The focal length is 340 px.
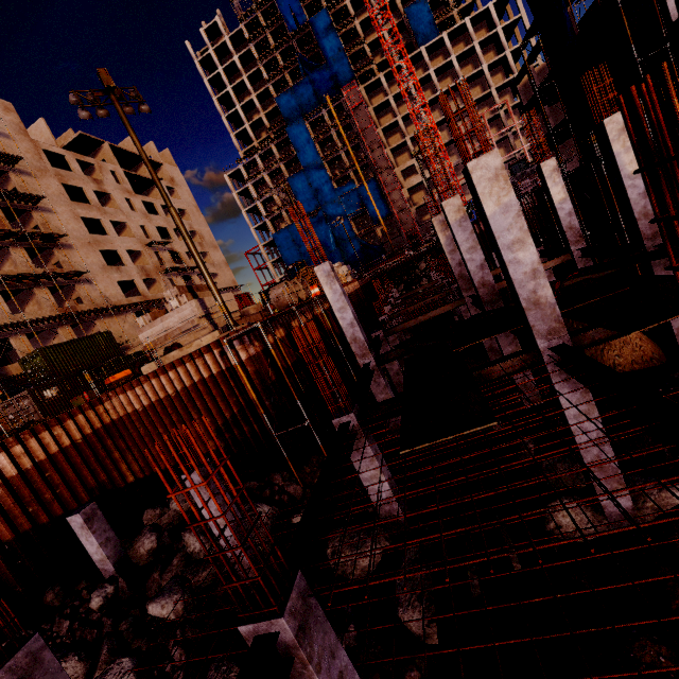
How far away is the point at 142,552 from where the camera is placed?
11828 mm

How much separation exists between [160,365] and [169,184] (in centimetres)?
5495

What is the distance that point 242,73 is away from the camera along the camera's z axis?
70375 mm

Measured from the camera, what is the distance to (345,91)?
6153 cm

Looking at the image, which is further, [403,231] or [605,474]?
[403,231]

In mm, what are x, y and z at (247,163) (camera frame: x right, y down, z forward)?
(-19327, -36979, 71500)

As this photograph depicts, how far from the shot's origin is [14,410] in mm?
22562

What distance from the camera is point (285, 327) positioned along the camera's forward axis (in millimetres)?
18266

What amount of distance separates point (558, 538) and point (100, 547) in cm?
1368

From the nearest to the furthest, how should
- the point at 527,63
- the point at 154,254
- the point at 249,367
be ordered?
the point at 249,367
the point at 527,63
the point at 154,254

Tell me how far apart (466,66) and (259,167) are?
1698 inches

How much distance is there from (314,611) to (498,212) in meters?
7.30

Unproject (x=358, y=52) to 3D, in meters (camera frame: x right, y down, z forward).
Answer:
(3.64, -56.27, 66.56)

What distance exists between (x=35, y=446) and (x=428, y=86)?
79.1 meters

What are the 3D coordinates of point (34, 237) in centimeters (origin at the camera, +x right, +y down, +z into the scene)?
(-2864, -961, 3188)

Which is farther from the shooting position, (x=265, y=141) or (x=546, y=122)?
(x=265, y=141)

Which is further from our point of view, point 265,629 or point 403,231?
point 403,231

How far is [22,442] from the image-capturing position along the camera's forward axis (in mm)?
12609

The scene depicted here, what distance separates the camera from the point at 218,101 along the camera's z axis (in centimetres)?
7388

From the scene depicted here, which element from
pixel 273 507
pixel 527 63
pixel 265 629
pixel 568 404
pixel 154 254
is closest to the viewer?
pixel 265 629

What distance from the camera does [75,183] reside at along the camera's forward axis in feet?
131

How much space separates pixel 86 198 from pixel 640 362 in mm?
57244

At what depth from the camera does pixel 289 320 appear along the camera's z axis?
61.6ft
